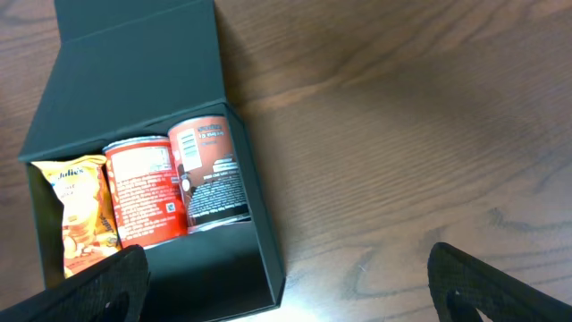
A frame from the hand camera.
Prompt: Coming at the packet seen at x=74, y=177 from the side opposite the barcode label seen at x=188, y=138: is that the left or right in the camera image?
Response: left

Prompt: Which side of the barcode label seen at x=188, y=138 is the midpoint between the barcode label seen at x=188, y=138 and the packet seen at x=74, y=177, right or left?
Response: left

